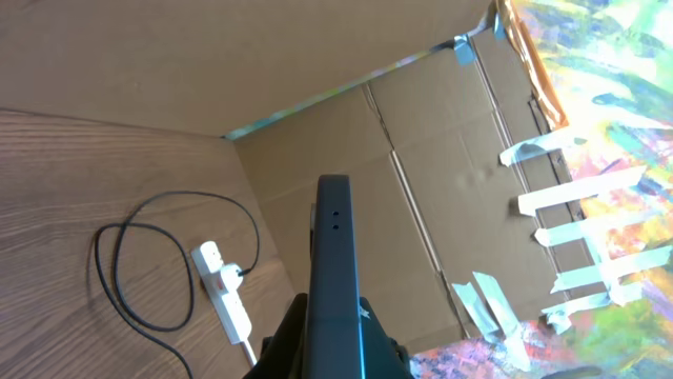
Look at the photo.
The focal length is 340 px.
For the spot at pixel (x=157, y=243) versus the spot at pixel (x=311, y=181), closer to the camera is the spot at pixel (x=157, y=243).
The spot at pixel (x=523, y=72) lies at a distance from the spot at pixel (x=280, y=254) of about 860 mm.
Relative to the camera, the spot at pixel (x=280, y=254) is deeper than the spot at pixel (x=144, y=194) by 456 mm.
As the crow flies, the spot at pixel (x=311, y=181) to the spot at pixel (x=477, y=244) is 508 mm.
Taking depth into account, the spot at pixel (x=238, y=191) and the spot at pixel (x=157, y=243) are 385 mm apart.
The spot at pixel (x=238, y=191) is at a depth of 954 mm.
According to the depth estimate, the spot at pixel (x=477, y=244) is 961 mm from the camera.
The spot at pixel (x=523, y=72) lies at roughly 912 mm from the camera.
